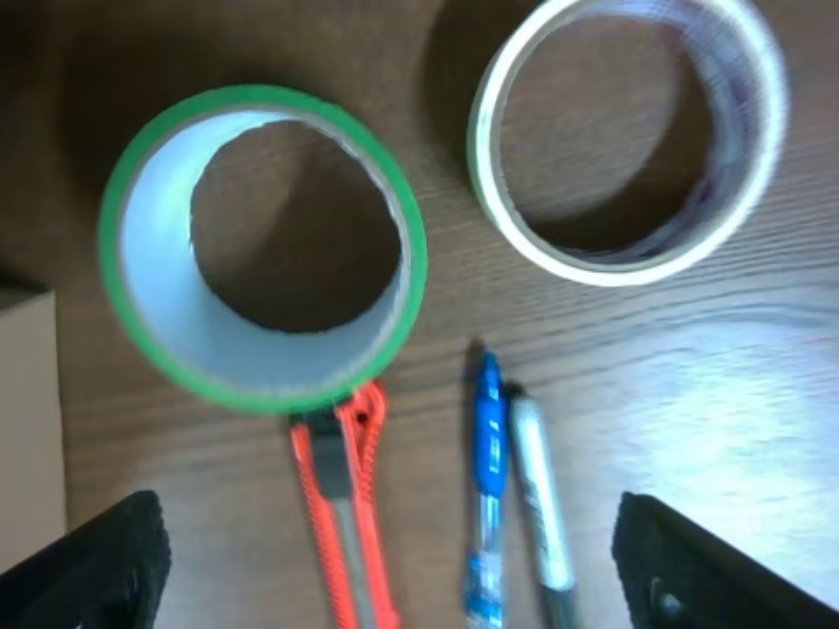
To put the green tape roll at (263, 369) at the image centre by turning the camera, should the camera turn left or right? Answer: left
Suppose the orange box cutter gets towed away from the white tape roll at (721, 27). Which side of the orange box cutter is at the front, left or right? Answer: left
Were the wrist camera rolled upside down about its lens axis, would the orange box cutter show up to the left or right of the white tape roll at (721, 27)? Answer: right
